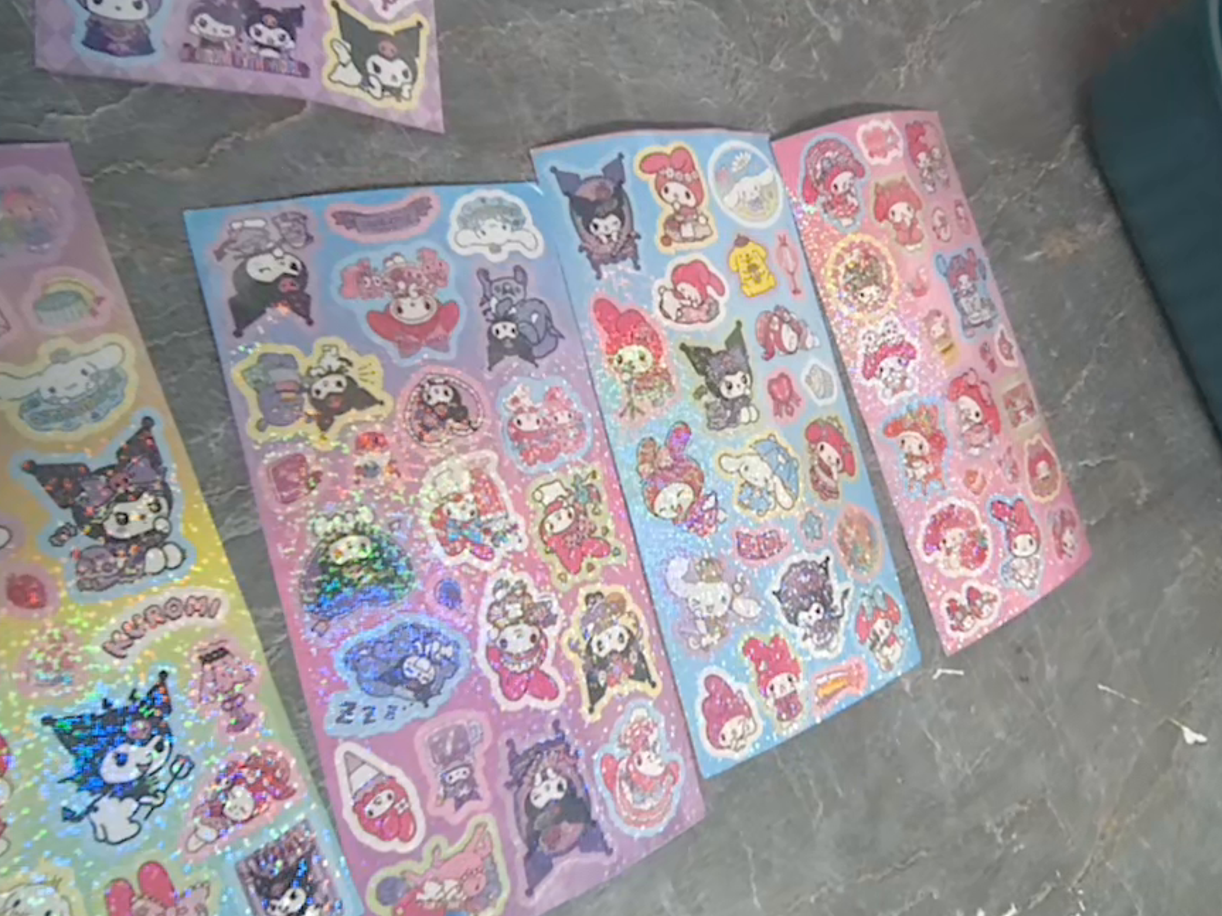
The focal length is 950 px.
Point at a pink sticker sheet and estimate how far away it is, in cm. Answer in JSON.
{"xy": [889, 230], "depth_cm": 32.6}
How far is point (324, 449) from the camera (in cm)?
22.0
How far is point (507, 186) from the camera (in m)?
0.259
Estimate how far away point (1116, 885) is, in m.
0.338
